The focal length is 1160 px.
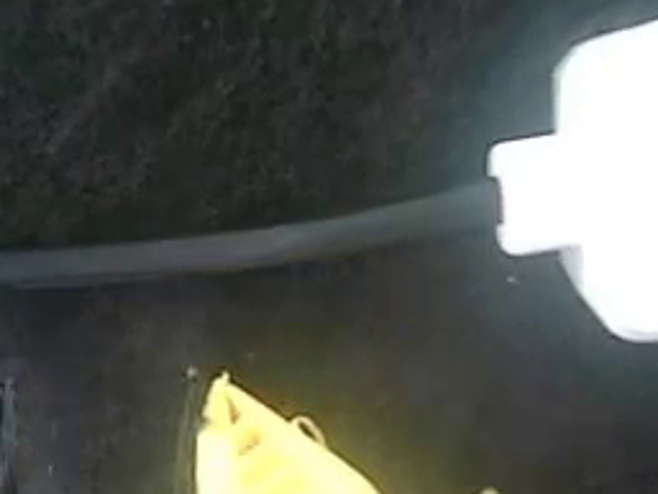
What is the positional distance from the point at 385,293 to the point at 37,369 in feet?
0.129

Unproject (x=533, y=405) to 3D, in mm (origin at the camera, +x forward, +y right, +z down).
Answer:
(138, 23, 18)

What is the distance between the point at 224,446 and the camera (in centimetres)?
11.1

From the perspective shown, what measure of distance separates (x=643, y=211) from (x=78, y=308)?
58 mm

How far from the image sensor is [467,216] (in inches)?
5.02

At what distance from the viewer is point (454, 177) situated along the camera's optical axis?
4.98 inches

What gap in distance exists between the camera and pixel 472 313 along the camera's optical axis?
0.133 metres

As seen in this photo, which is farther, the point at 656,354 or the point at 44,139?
the point at 656,354

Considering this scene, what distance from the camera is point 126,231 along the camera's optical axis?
0.122 metres

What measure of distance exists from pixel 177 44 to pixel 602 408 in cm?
6.5

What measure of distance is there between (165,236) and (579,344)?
1.90 inches

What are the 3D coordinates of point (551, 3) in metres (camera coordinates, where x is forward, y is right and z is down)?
(0.121, 0.022, -0.024)

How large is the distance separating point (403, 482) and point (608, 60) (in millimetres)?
53

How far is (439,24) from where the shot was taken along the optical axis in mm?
120

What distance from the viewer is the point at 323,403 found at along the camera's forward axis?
0.133 metres

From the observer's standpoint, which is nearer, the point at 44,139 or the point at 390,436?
the point at 44,139

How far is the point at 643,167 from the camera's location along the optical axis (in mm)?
118

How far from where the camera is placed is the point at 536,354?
0.136 metres

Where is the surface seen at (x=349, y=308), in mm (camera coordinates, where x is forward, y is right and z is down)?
(130, 2, 7)

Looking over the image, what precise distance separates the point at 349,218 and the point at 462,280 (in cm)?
1.5
